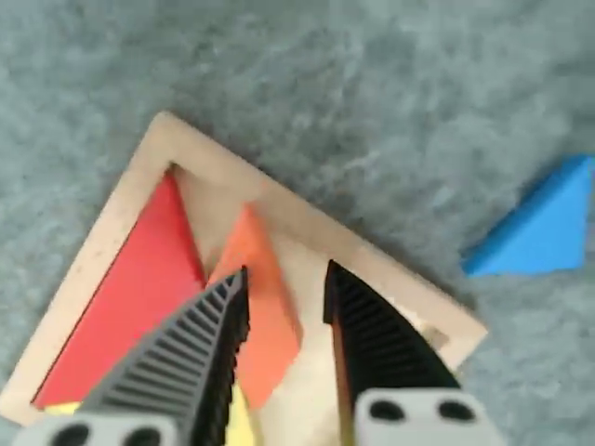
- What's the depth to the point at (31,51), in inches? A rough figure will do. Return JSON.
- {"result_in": 5}
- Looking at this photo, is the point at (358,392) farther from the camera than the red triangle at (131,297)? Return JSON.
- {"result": false}
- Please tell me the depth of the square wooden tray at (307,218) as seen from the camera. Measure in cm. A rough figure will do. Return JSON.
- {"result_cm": 12}
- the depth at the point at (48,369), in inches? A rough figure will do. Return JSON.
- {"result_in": 5}
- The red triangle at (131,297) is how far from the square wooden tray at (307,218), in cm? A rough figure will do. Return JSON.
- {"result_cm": 6}
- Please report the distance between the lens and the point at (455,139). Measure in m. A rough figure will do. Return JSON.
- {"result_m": 0.12}
